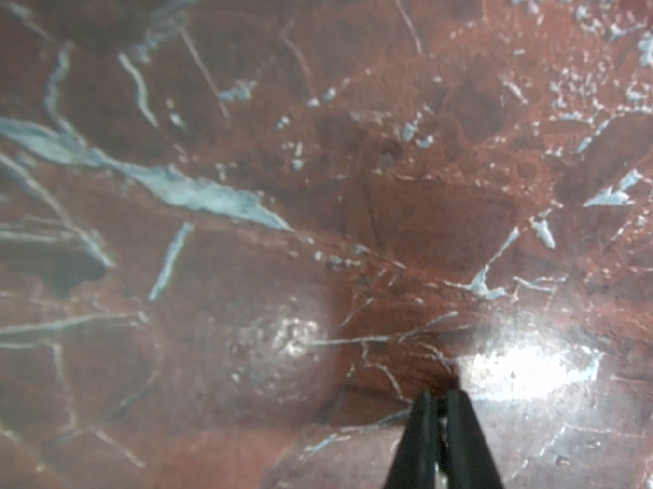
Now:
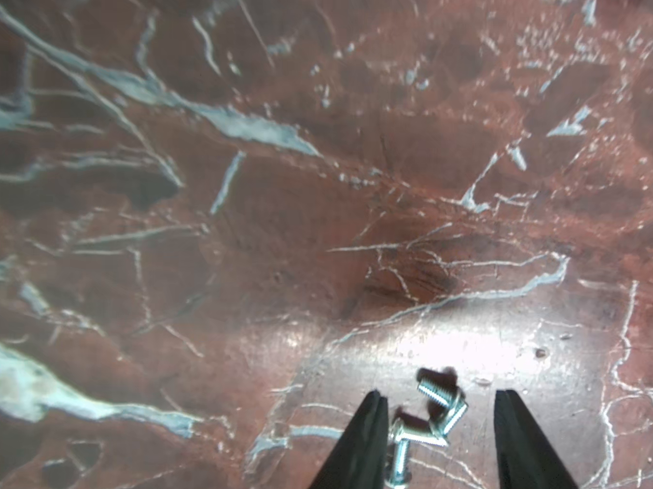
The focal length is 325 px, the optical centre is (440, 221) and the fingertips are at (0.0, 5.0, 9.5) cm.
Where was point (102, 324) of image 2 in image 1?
[16, 429]
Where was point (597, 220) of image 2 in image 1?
[641, 308]
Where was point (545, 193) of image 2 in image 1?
[578, 275]
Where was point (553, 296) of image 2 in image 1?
[581, 397]
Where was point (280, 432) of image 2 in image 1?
out of view
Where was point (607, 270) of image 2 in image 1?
[649, 366]
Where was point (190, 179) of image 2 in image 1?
[122, 257]
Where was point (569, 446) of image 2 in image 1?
out of view
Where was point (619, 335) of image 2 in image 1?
out of view
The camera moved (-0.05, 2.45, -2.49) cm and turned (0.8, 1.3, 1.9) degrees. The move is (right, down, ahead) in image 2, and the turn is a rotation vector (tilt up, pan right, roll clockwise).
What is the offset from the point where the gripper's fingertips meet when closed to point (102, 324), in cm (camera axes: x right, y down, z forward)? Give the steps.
In image 1: (16, 429)
Lens distortion: small
Without the rotation = (16, 429) rotated by (-0.8, -1.3, -1.9) degrees = (-1, 457)
Disparity in y = 457 - 324 = 133 px
Pixels from centre = 457 - 221 = 236 px
Depth = (focal length * move down - pixels from centre * move ahead) / disparity = (325 * 2.45 - 236 * (-2.49)) / 133 = (796.25 - (-587.64)) / 133 = 1383.89 / 133 = 10.4 cm
Right of the camera ~ -10.9 cm
Down from the camera ~ 3.1 cm
Offset = (right, down, depth) - fingertips = (-10.9, 3.1, 10.4) - (0.0, 5.0, 9.5) = (-10.9, -1.9, 0.9) cm
Between the fingers? no
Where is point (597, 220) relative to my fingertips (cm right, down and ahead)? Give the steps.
In image 1: (641, 308)
Lens distortion: small
Without the rotation = (641, 308) rotated by (-0.8, -1.3, -1.9) degrees = (634, 305)
Disparity in y = 305 - 220 = 85 px
Pixels from centre = 305 - 221 = 84 px
Depth = (focal length * move down - pixels from centre * move ahead) / disparity = (325 * 2.45 - 84 * (-2.49)) / 85 = (796.25 - (-209.16)) / 85 = 1005.41 / 85 = 11.8 cm
Right of the camera = (x - centre x) * depth / focal length = (597 - 440) * 11.8 / 325 = 5.7 cm
Down from the camera = (y - centre y) * depth / focal length = (220 - 221) * 11.8 / 325 = 0.0 cm
Offset = (right, down, depth) - fingertips = (5.7, 0.0, 11.8) - (0.0, 5.0, 9.5) = (5.7, -5.0, 2.3) cm
Between the fingers? no
